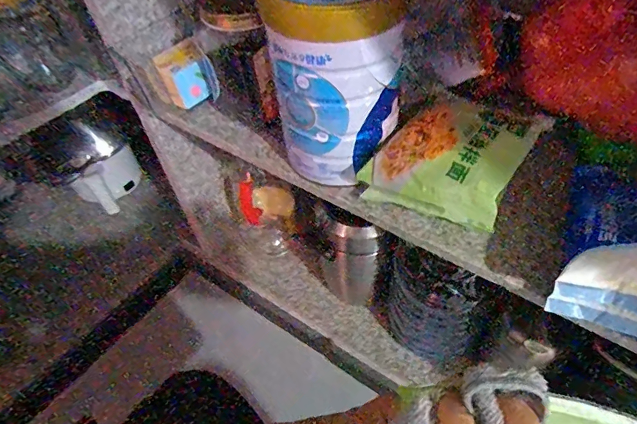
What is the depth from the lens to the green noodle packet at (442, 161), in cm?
42.7
